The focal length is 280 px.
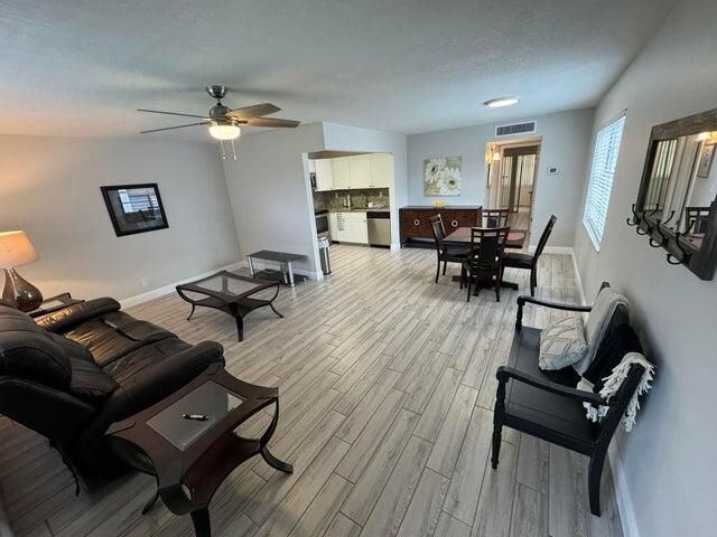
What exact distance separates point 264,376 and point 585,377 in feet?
7.44

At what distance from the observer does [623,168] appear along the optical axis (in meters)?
2.28

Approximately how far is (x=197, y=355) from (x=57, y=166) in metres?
3.66

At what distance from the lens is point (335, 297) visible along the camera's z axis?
13.4 ft

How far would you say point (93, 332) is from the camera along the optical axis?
2408mm

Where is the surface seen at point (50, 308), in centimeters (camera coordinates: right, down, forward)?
(-318, 41, 293)

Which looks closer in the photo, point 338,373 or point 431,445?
point 431,445

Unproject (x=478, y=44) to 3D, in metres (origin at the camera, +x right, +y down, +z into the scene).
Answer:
(0.75, -1.40, 1.77)

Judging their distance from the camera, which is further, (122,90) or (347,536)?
(122,90)

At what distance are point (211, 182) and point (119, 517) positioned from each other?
188 inches

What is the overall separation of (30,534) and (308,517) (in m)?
1.39

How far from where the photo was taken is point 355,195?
712cm

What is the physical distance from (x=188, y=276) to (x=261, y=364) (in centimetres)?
312

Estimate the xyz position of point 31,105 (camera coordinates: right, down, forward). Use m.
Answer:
(-2.63, -1.31, 2.28)

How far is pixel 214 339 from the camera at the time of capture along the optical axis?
3.12m

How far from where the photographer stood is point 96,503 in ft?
5.05

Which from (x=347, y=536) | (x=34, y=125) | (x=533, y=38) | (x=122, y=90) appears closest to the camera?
(x=347, y=536)

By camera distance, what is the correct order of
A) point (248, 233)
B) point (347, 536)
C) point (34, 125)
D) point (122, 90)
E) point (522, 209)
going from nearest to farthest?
point (347, 536)
point (122, 90)
point (34, 125)
point (248, 233)
point (522, 209)

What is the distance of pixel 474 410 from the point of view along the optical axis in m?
2.00

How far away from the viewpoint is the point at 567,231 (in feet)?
16.4

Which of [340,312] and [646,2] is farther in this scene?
[340,312]

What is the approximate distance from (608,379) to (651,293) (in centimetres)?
55

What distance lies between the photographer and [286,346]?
2.93 metres
